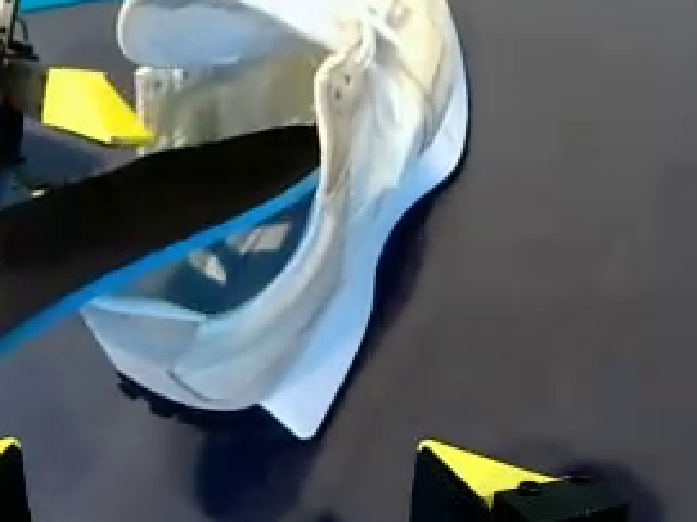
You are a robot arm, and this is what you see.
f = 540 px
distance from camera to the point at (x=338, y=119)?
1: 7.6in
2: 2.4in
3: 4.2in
1

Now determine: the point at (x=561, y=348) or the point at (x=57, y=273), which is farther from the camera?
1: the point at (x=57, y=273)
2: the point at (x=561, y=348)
2

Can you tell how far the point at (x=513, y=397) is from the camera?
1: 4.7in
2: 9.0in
2

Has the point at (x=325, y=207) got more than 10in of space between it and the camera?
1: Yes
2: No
2

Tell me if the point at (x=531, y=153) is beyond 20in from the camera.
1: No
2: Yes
1

